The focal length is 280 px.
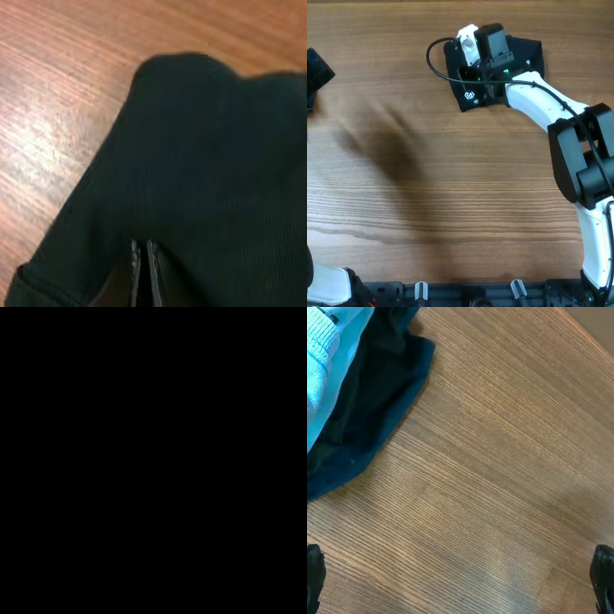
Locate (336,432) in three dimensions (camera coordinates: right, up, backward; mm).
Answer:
(-86, 19, -192)

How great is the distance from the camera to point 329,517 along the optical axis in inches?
9.14

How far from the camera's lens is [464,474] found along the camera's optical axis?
0.278 metres

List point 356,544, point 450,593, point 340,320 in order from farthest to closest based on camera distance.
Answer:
1. point 450,593
2. point 356,544
3. point 340,320

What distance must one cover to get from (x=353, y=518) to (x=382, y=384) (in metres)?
0.120

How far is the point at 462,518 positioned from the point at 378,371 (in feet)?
0.506

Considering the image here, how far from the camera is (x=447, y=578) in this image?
0.850 ft

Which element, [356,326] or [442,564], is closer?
[356,326]

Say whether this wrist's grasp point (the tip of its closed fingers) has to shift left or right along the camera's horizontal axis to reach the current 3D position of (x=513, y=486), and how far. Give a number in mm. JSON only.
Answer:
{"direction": "right", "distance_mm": 58}

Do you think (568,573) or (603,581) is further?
(568,573)

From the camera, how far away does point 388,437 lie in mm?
257

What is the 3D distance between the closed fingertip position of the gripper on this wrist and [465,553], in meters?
0.182

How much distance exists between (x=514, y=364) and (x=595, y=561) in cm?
26.5

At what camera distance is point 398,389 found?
252 mm

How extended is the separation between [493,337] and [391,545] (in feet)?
0.802

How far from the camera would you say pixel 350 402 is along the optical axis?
199mm

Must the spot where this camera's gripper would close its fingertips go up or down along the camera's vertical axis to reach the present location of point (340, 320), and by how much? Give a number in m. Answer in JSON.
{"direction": "up", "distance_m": 0.102}

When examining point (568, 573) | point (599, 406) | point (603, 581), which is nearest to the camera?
point (603, 581)

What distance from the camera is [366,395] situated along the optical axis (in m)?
0.232

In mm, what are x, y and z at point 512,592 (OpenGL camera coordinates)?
(52, -134, -280)

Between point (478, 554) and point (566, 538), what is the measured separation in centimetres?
10.8

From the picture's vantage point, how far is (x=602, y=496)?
335 mm

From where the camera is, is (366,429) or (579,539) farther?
(579,539)

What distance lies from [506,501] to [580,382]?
18.3 cm

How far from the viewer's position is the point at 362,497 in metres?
0.243

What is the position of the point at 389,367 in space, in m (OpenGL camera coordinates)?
(-0.061, 0.081, -0.240)

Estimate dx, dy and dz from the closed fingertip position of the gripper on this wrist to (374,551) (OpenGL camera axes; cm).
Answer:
(-7.4, -4.6, -14.6)
